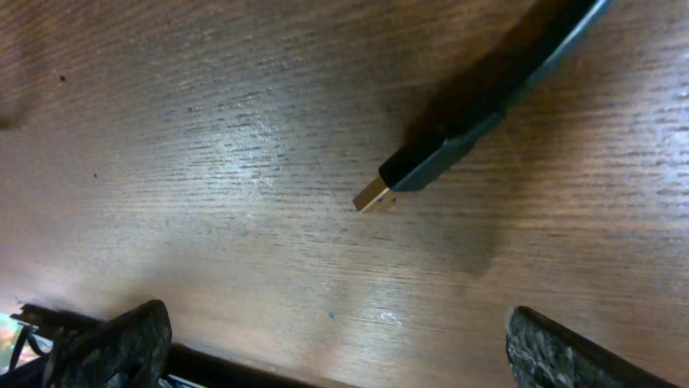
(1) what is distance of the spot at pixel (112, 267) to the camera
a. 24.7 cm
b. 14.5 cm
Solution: a. 24.7 cm
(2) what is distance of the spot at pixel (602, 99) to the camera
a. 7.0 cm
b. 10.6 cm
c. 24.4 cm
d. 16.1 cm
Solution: a. 7.0 cm
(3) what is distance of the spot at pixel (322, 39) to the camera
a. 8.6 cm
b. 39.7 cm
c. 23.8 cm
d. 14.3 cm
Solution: a. 8.6 cm
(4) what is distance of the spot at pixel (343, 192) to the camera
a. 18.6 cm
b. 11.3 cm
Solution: b. 11.3 cm
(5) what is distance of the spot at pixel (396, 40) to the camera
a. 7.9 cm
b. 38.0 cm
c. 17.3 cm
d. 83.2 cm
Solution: a. 7.9 cm
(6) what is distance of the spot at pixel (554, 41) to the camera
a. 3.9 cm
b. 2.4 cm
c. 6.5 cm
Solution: c. 6.5 cm
